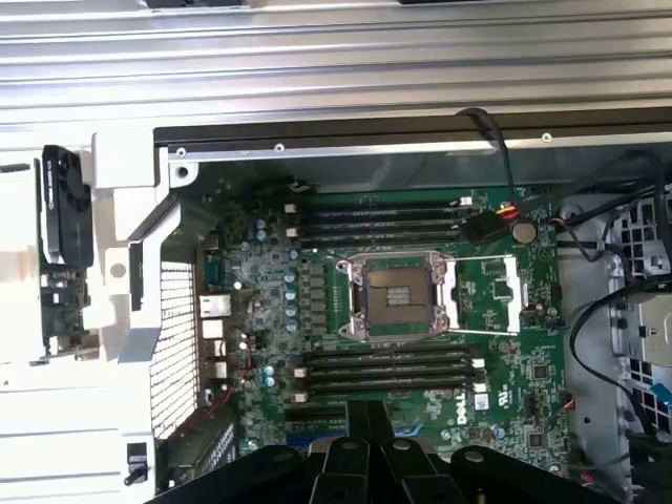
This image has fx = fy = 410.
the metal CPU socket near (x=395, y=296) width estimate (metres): 0.09
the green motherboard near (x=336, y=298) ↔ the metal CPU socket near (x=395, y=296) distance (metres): 0.05
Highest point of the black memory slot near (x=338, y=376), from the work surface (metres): 0.02
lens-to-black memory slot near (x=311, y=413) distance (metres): 0.35
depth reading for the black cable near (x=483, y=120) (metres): 0.21
